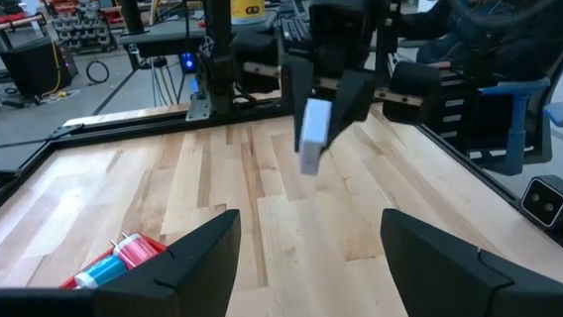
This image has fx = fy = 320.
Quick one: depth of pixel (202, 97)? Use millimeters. About 783 mm
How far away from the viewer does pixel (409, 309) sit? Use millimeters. About 86 mm
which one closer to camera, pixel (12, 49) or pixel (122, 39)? Pixel (122, 39)
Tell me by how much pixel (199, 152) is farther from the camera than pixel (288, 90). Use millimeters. About 310 mm
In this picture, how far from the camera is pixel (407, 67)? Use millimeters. About 271 mm
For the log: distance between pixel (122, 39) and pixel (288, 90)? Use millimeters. About 907 mm
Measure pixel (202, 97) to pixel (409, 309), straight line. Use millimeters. About 757 mm
